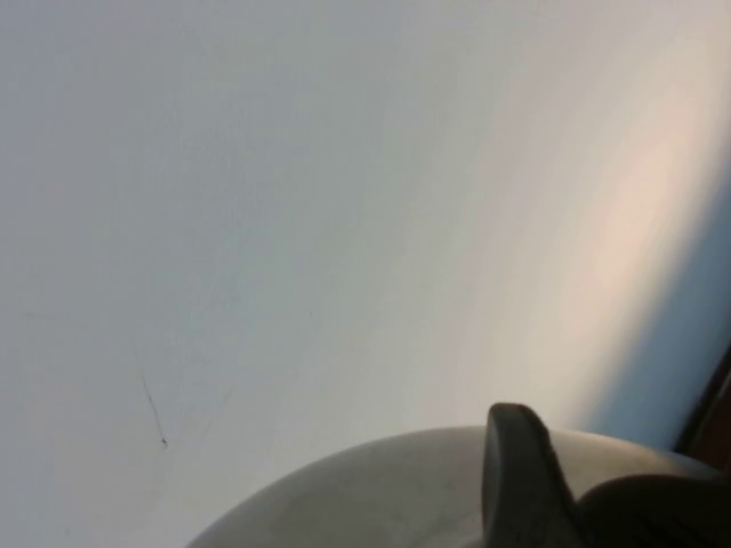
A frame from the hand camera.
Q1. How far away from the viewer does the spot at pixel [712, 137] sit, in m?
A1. It's about 0.946 meters away.

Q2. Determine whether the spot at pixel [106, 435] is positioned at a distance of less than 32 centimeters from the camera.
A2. no

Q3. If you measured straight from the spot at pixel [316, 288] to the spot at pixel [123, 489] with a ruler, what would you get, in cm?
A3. Approximately 19.9 centimeters.

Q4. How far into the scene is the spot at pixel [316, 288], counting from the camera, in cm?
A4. Around 53.1 centimeters.

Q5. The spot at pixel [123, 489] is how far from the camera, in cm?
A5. The spot at pixel [123, 489] sits about 49.0 centimeters away.

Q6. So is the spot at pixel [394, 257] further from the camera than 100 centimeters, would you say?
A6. no

